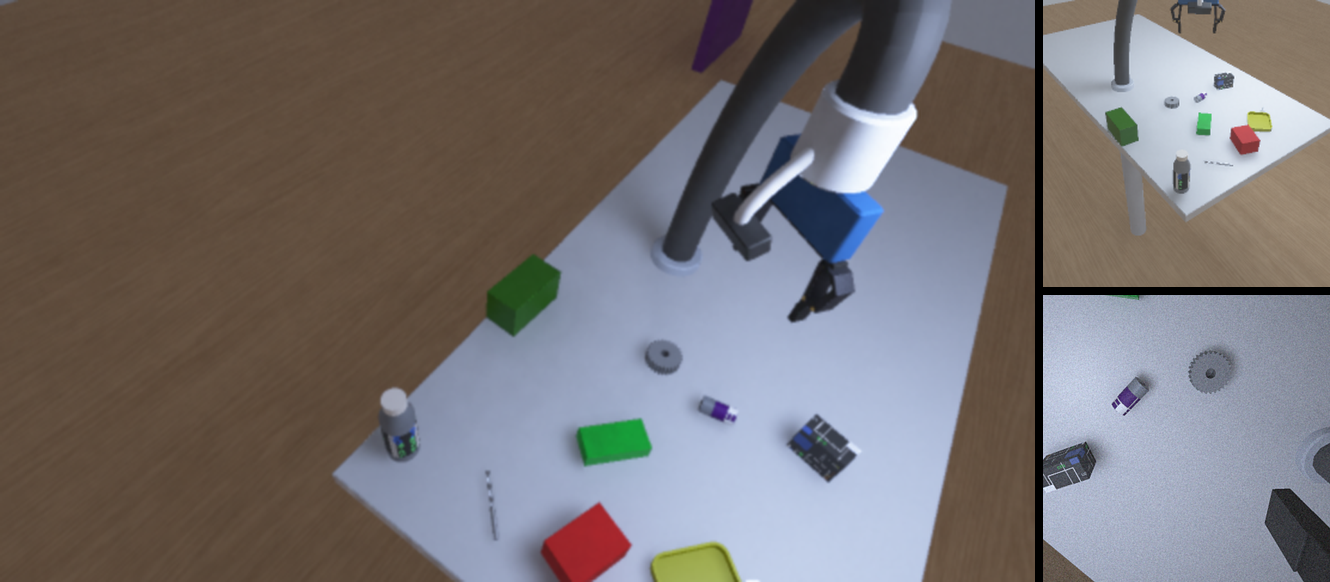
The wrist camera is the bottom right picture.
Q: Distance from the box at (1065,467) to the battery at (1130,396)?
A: 0.131 m.
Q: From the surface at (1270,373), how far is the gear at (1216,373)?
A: 0.082 m.
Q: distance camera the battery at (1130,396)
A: 0.327 m.
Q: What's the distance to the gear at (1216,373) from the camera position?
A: 0.338 m.
